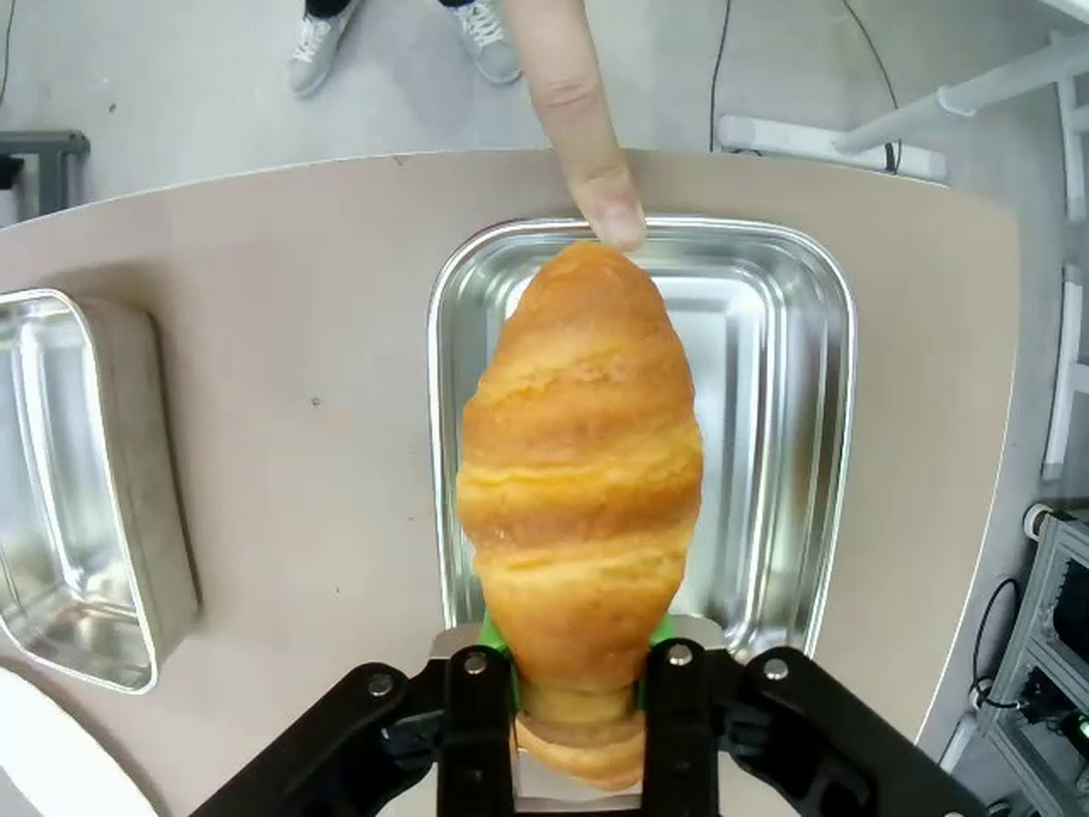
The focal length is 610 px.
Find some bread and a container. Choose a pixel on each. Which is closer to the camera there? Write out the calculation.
Bread: at (581, 475), depth ~ 11.3 cm
Container: at (96, 577), depth ~ 27.2 cm
Comparison: 11.3 < 27.2
Closer: bread
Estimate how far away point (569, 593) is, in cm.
11.2
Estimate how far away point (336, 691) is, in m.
0.102
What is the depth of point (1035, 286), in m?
0.988
